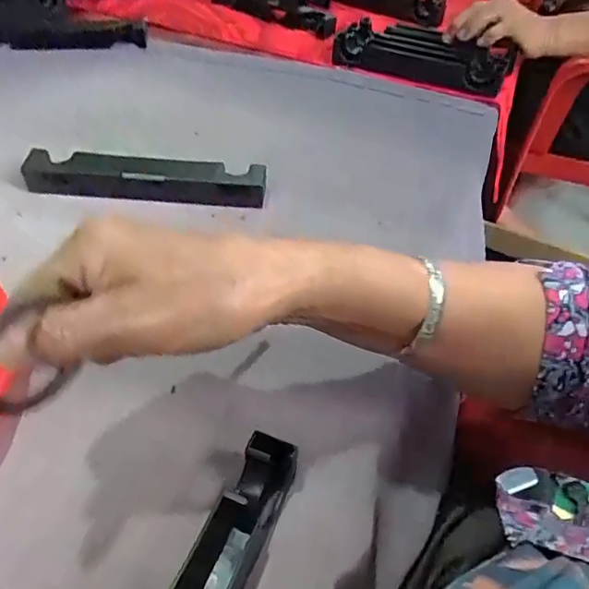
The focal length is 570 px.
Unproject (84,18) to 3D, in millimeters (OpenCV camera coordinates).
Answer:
(-268, -352, 729)

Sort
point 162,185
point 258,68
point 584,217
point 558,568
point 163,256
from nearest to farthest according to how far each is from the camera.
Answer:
point 163,256 → point 558,568 → point 162,185 → point 258,68 → point 584,217

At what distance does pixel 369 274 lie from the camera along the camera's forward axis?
0.838 feet

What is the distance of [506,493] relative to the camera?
15.40 inches

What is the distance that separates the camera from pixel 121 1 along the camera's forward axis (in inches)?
29.79

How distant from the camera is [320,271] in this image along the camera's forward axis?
0.794ft

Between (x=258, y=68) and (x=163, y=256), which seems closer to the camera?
(x=163, y=256)

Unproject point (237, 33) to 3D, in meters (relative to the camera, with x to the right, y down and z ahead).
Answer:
(-0.071, -0.328, 0.718)

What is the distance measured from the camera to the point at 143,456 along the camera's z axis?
30.8 centimetres

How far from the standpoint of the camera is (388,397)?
352 mm

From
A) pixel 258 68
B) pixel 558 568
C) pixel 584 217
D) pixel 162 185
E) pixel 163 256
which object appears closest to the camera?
pixel 163 256

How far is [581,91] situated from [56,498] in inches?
35.31

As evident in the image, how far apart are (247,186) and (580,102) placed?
0.67 metres

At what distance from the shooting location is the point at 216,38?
2.341 feet

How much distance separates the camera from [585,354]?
0.30 meters

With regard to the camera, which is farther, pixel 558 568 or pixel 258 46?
pixel 258 46

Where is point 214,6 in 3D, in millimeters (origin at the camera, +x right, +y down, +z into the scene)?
(-108, -389, 772)

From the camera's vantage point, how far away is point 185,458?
0.31 m

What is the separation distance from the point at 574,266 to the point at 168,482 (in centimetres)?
25.0

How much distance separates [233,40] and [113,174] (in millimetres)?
342

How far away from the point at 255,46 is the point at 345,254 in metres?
0.54

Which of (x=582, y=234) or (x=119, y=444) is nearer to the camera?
(x=119, y=444)

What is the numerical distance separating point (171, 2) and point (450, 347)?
0.69 meters
